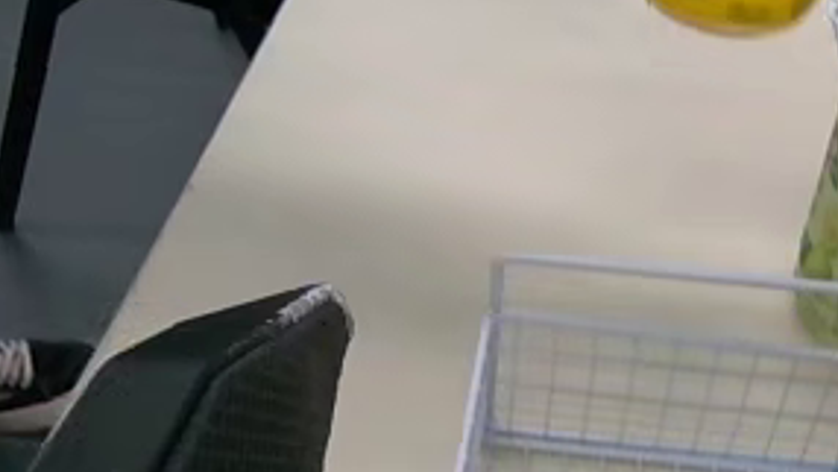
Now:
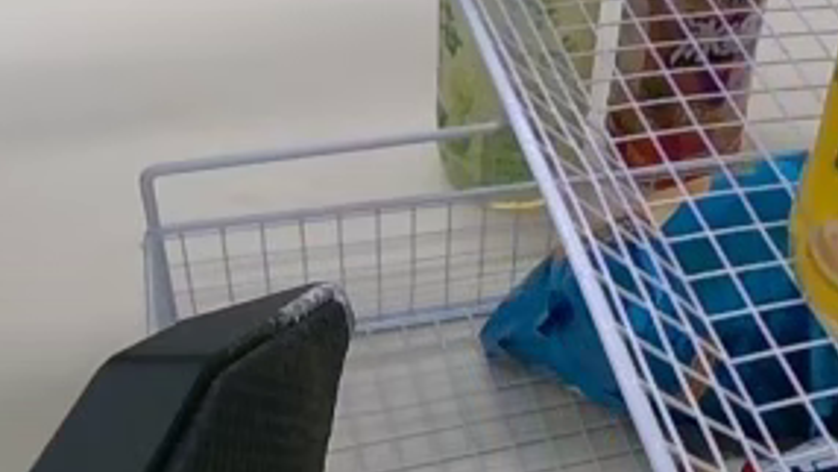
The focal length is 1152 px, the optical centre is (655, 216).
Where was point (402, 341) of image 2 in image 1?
out of view
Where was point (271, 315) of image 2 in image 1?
on the gripper
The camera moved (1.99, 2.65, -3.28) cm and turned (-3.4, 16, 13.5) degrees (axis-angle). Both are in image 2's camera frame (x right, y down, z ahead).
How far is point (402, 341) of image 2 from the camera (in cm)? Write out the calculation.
In image 1: out of view, so can't triangulate
Estimated depth ≈ 39.2 cm
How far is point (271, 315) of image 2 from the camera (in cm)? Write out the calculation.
In image 1: it moves with the camera, so can't triangulate
Estimated depth ≈ 8.6 cm
